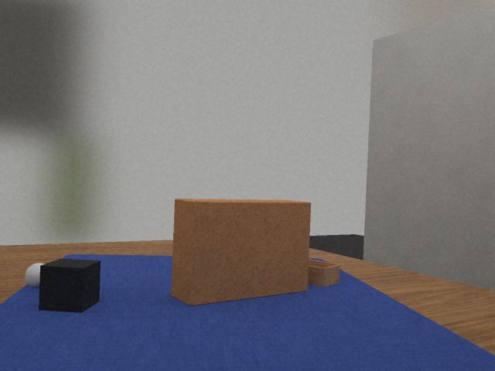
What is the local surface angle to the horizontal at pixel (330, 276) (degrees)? around 90°
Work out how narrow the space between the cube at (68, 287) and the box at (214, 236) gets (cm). around 5.8 cm
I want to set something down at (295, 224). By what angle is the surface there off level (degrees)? around 90°
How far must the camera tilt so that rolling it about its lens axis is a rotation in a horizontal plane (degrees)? around 89°
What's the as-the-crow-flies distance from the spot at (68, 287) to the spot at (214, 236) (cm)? around 11.5 cm
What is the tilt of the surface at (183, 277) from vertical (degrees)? around 0°
